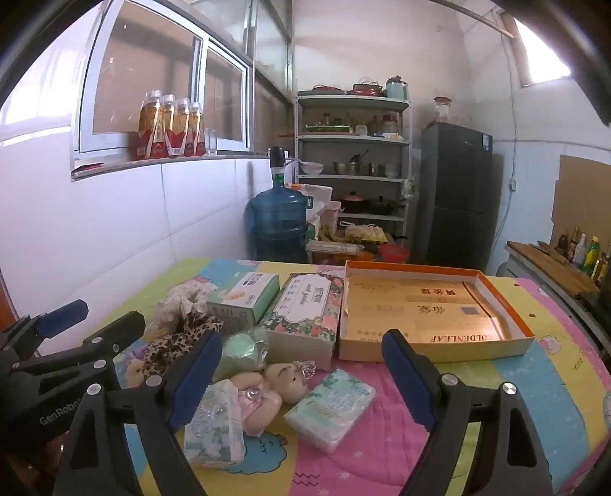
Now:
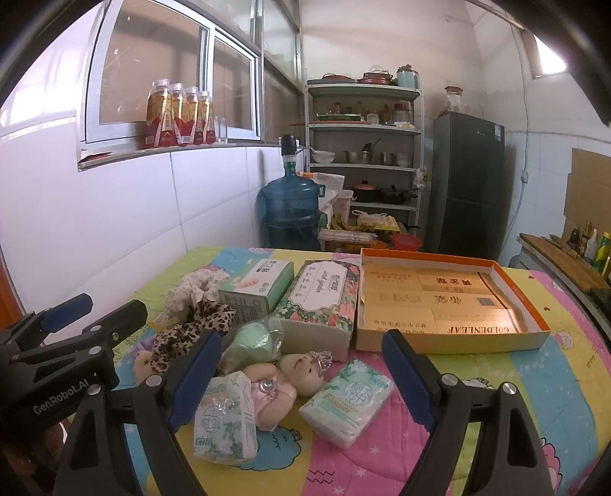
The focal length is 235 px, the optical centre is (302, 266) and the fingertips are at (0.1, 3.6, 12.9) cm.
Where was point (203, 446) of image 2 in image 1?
[193, 450]
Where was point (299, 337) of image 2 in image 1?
[283, 347]
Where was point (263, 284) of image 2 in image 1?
[249, 296]
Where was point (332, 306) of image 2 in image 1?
[315, 318]
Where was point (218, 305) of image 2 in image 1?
[206, 317]
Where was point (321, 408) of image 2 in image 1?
[305, 414]
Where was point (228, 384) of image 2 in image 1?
[216, 392]
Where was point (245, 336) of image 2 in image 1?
[232, 347]
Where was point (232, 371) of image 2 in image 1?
[220, 380]
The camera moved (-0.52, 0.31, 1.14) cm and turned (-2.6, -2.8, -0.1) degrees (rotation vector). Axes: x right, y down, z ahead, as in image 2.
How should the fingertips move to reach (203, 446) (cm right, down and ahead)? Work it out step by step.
Same point in image 1: (193, 450)
Lens distortion: too large to triangulate
Depth by eye ≈ 13.1 cm
Right of the camera ≈ -7.8 cm
Down from the camera ≈ 14.2 cm
From the fingertips = (right, down, depth) - fingertips = (-7.8, 14.2, 13.1) - (0.1, 3.6, 12.9) = (-7.9, 10.6, 0.2) cm
Would the fingertips close on that exact spot? no
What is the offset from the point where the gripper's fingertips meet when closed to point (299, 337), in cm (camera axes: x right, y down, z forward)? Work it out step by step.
Same point in image 1: (283, 347)
Lens distortion: small
Without the rotation = (283, 347) rotated by (2.6, 2.8, 0.1) degrees = (295, 335)
Parallax in x = 295 - 299 = -4 px, too small to triangulate
Depth by eye ≈ 23.5 cm
Right of the camera ≈ -0.4 cm
Down from the camera ≈ 7.3 cm
From the fingertips = (right, down, depth) - fingertips = (-0.4, 7.3, 23.5) - (0.1, 3.6, 12.9) = (-0.5, 3.7, 10.6) cm
Would the fingertips close on that exact spot? no
